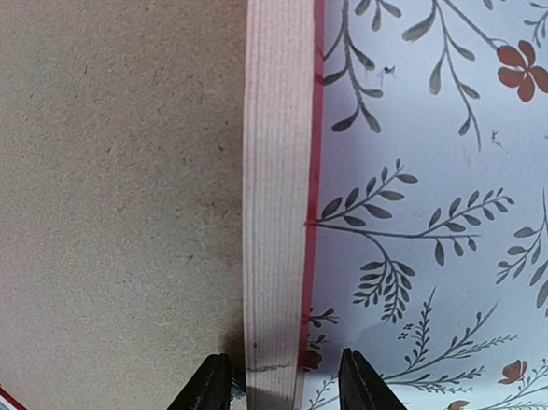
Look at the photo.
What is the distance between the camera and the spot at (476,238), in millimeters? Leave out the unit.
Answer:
79
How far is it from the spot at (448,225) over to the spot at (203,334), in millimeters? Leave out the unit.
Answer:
87
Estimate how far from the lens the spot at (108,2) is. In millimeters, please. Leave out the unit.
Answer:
84
